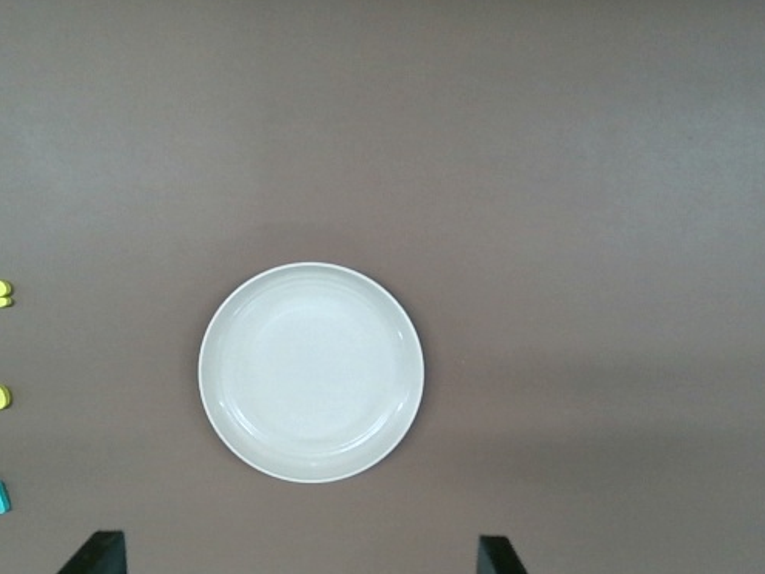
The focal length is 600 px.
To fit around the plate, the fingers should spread eight inches.
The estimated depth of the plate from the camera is twenty-one inches.
